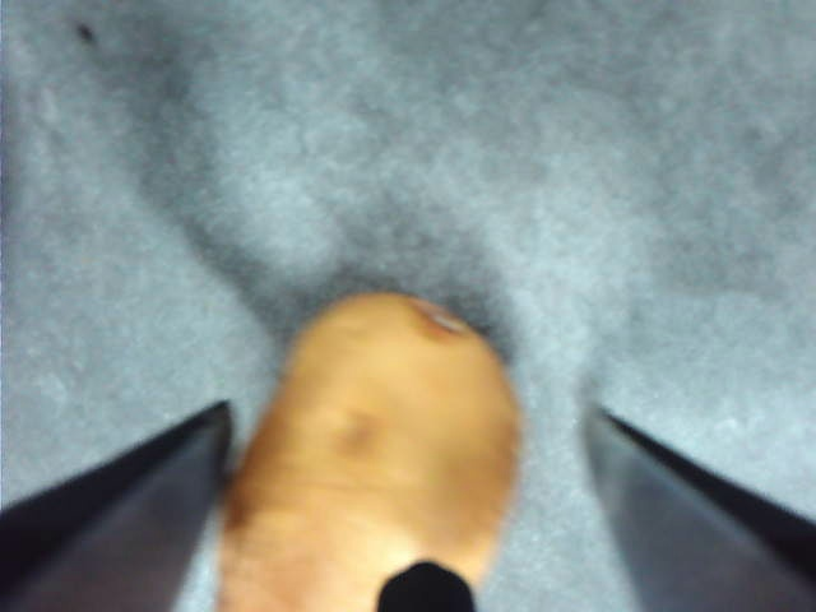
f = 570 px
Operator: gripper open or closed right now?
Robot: Open
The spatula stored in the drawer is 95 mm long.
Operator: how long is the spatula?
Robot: The spatula is 95 mm long.
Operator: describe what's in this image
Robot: A wrist-camera view shows a smooth yellow-brown, potato-like object on a wrinkled grey cloth-like surface, with dark gripper jaws at either side.
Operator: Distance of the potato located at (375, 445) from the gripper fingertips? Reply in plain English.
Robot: Measured at the fingertips, my distance to the potato located at (375, 445) is 30 mm.
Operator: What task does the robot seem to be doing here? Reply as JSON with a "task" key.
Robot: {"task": "picking up a potato-like object from a grey surface"}
